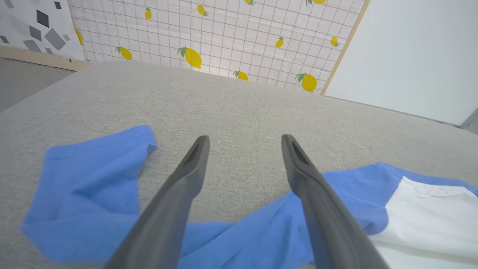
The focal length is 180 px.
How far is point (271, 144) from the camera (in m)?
0.245
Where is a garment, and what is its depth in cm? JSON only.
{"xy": [83, 213], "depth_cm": 13.6}
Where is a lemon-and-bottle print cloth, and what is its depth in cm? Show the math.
Position in the image: (269, 42)
Edge pixels: (83, 46), (343, 46)
Size in the image = 343 − 83 = 260 px
Actual size ≈ 123.2 cm
Distance from the camera = focal length × actual size / size in the image = 180 × 123.2 / 260 = 85.3 cm
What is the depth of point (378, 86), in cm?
106.5
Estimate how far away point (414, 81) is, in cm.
103.2
